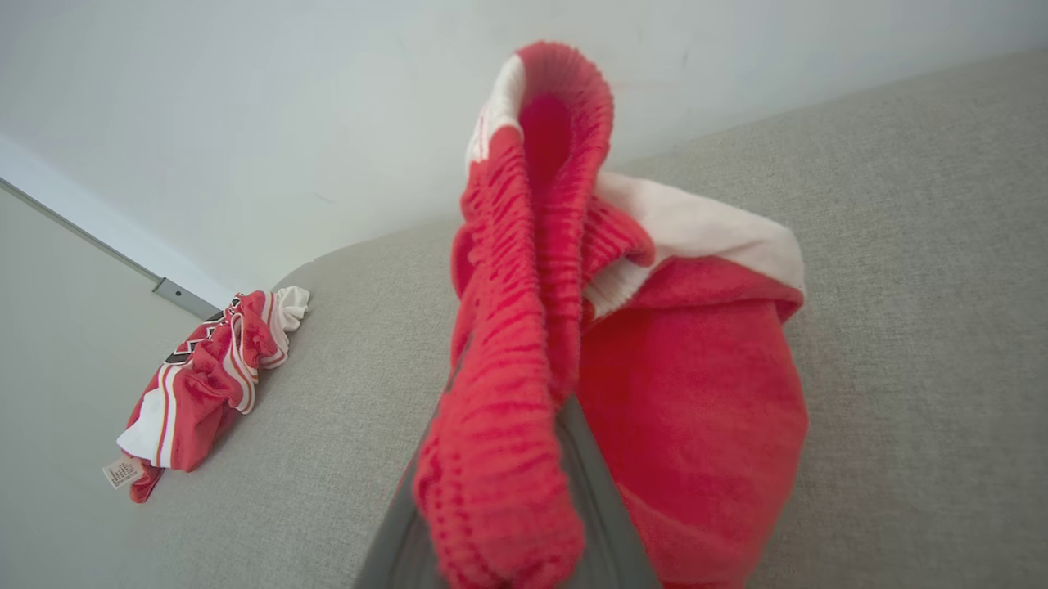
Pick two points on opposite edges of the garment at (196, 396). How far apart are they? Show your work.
Physical size ≈ 22.4 cm
Edge pixels: (138, 458), (300, 288)
Apparent size = sqrt((300 - 138)^2 + (458 - 288)^2) = 235 px
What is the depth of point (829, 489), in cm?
12.7
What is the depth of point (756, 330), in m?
0.125
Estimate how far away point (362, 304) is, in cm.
35.5
